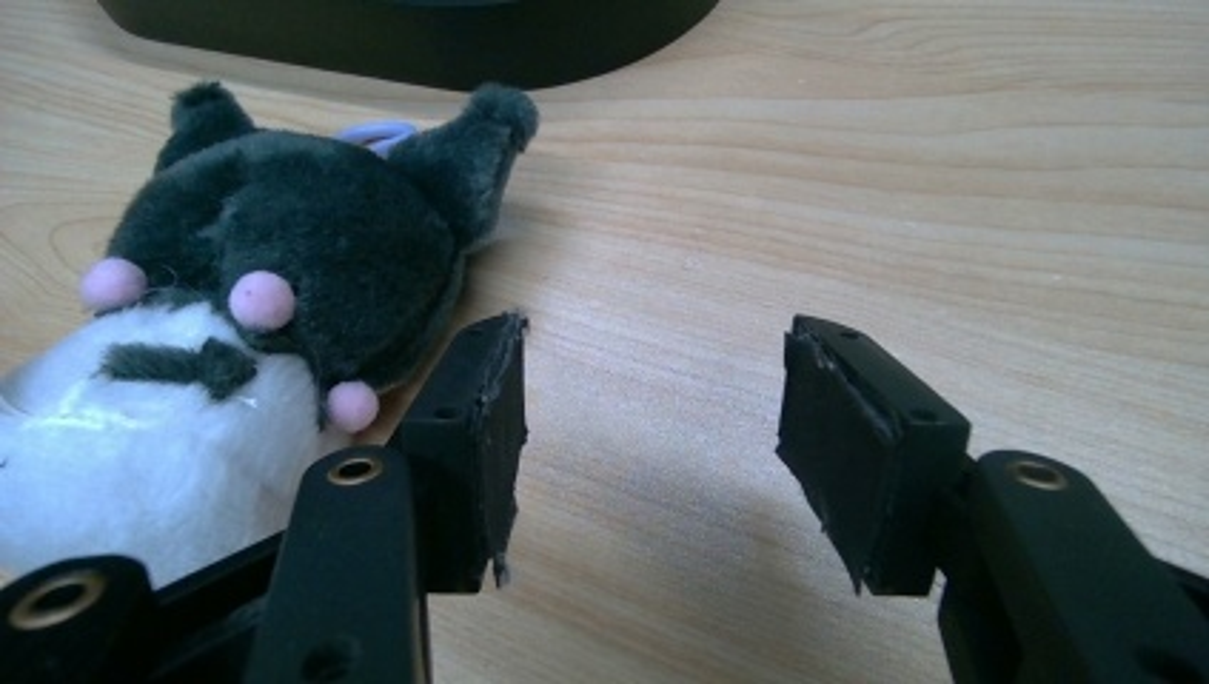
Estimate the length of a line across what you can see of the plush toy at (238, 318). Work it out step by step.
Real size ≈ 5.8 cm
Edges: (112, 240), (376, 405)
Size in pixels = √((376 - 112)² + (405 - 240)²) = 311 px
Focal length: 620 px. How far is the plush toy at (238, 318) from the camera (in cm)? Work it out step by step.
Distance = focal length × real size / size in pixels = 620 × 5.8 / 311 = 11.6 cm
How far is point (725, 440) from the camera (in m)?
0.130
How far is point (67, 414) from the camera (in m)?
0.092
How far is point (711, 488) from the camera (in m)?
0.125
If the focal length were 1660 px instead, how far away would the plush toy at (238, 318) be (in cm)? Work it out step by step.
Distance = focal length × real size / size in pixels = 1660 × 5.8 / 311 = 31.0 cm
